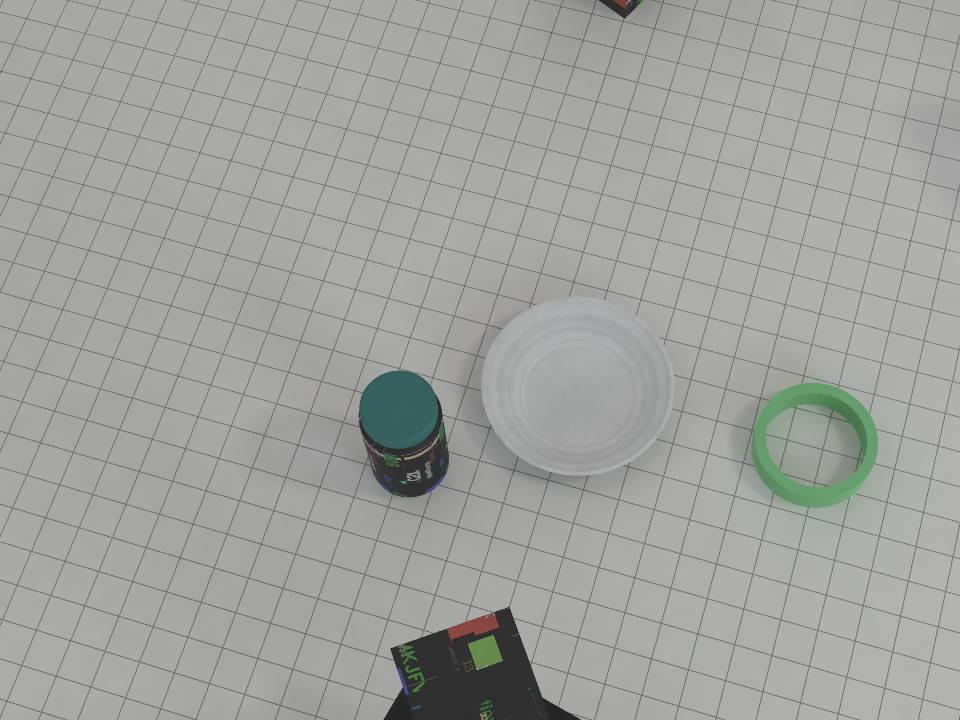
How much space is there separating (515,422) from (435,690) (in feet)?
1.386

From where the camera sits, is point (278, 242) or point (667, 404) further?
point (278, 242)

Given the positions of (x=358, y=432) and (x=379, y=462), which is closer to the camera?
(x=379, y=462)

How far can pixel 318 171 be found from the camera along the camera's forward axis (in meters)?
1.424

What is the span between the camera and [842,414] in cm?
132.1

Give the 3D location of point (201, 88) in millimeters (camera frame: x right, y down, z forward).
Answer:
(-238, -232, 1460)

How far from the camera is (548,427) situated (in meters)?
1.324

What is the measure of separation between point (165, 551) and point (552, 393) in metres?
0.321

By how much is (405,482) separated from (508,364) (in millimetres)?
133

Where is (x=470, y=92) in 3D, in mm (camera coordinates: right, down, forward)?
(-8, -226, 1448)

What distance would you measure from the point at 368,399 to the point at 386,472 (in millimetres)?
73

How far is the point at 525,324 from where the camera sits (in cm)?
134.0

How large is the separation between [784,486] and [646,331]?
0.162 metres

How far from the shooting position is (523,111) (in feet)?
4.721

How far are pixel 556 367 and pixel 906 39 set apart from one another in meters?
0.425

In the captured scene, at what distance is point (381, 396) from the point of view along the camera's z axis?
47.74 inches

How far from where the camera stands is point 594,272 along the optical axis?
137.8cm

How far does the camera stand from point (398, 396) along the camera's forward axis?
3.977 ft

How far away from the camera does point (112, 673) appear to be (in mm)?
1265

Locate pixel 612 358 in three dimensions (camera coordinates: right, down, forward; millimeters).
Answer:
(104, -1, 1344)
